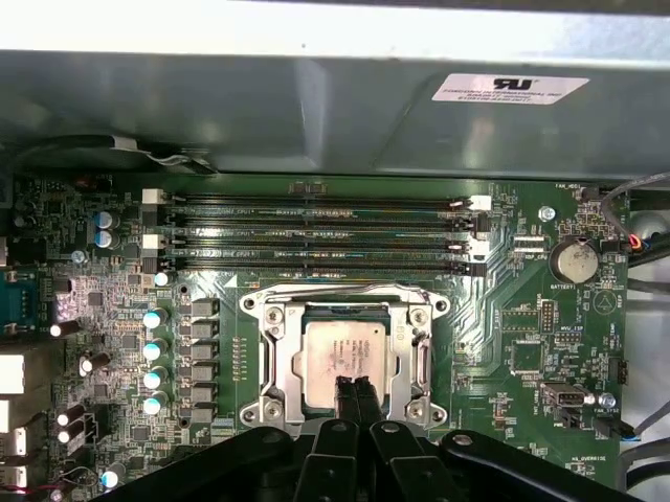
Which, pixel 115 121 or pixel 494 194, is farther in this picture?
pixel 494 194

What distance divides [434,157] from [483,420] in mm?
137

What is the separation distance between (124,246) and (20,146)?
65 millimetres

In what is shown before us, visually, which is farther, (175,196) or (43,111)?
(175,196)

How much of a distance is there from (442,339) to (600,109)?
0.430ft

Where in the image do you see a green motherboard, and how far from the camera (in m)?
(522, 335), 0.211 m

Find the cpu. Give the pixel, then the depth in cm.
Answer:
(335, 357), 20.1 cm

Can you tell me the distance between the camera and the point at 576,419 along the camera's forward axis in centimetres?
20.4

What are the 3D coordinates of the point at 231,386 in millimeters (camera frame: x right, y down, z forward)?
(-51, 64, 208)

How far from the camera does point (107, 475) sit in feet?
0.654

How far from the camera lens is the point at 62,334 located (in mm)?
194

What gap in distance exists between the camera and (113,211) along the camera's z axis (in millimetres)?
203

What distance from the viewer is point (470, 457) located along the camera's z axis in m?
0.103

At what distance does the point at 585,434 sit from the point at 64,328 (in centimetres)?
26.6

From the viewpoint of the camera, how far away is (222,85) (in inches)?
4.19

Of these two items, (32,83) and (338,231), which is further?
(338,231)

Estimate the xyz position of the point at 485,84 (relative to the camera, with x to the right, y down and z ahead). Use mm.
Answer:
(34, -39, 92)

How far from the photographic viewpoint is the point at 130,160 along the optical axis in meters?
0.185

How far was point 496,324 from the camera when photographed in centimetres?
21.0
